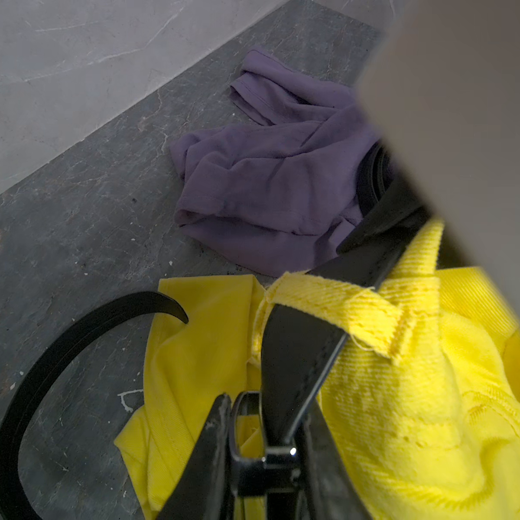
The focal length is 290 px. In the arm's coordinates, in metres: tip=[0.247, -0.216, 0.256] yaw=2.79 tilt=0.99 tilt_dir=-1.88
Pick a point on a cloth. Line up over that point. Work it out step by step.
Cloth: pixel (267, 204)
Spot straight below the gripper: (265, 412)
Offset right in the picture ≈ -0.011 m
Offset up in the picture ≈ 0.241 m
Picture right, in the arm's axes = (cos(yaw), sin(yaw)) = (cos(2.79), sin(2.79)) = (-0.939, 0.344)
Picture up, in the arm's axes = (-sin(yaw), cos(yaw)) = (-0.344, -0.939)
Move = offset right × picture right + offset up × picture up = -0.011 × (-0.939, 0.344) + 0.241 × (-0.344, -0.939) = (-0.073, -0.230) m
Target = tip + move = (0.247, -0.216) + (-0.073, -0.230) = (0.174, -0.446) m
Distance to move = √((-0.073)² + (-0.230)²) = 0.241 m
Lined up already (within 0.02 m)? 0.241 ≥ 0.02, so no
